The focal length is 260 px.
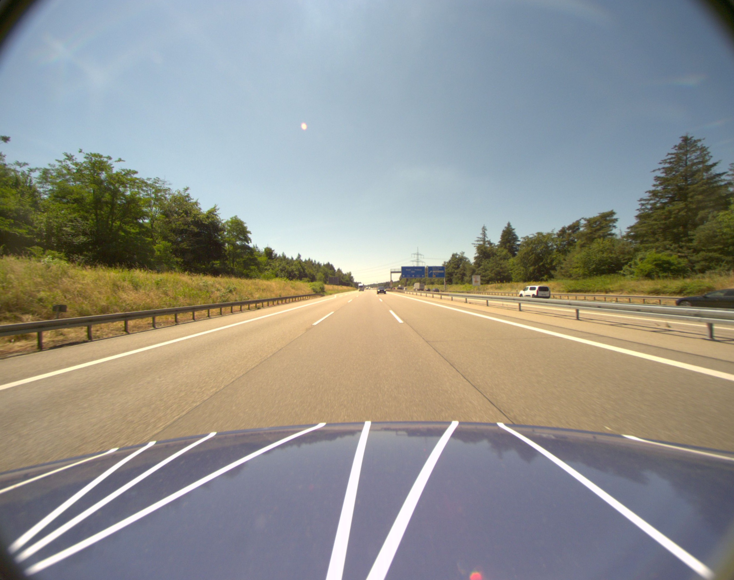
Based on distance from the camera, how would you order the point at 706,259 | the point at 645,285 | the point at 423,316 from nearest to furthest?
the point at 423,316 < the point at 645,285 < the point at 706,259

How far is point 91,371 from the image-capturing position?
5.72 meters

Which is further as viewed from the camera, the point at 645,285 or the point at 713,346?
the point at 645,285

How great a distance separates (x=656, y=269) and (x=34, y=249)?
2456 inches

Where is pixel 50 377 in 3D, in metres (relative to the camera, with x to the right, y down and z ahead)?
(-6.72, 1.78, 5.45)

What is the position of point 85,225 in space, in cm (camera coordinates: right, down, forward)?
(-2793, -670, 2547)

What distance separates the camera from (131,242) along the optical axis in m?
23.2

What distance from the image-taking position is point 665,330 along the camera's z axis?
27.0ft

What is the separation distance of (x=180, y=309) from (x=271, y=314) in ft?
17.0

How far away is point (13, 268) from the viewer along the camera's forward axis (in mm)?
10365

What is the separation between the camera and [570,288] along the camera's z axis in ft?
121

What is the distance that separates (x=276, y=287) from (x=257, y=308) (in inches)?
591

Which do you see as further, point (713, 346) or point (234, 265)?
point (234, 265)

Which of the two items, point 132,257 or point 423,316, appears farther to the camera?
point 132,257

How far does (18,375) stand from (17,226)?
20.9 metres

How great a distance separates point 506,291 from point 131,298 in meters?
58.2

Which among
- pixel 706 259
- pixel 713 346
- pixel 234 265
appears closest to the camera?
pixel 713 346

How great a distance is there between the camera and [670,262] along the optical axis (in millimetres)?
33471

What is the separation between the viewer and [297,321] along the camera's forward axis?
13640 mm

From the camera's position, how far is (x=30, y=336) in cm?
739

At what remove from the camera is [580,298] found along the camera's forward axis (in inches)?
1318

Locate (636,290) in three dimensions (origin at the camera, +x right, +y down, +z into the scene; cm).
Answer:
(2920, -30, 2812)

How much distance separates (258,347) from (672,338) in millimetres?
11896
